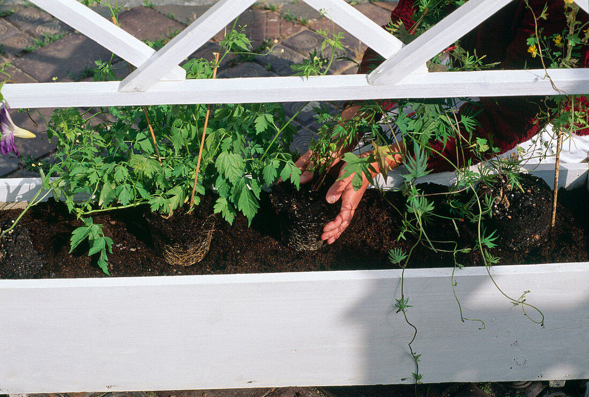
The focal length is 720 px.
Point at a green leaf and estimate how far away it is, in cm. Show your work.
Position in the image: (247, 201)
Opposite edges: (241, 181), (251, 223)
Size in the image = √((251 − 241)² + (223 − 181)²) = 43 px
True size ≈ 10.0 cm
Depth = focal length × true size ÷ size in the image = 720 × 10.0 ÷ 43 = 167.4 cm
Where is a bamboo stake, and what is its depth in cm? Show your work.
Position in the image: (202, 138)
Opposite edges: (190, 207), (218, 52)
Size in the image = √((218 − 190)² + (207 − 52)²) = 158 px
True size ≈ 34.1 cm
Depth = focal length × true size ÷ size in the image = 720 × 34.1 ÷ 158 = 155.4 cm
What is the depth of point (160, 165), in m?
1.631
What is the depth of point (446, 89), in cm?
134.9
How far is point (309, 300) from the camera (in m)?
1.639
